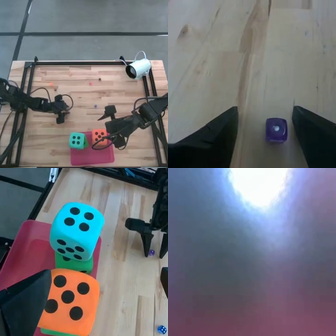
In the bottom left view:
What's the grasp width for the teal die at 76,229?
3.0 inches.
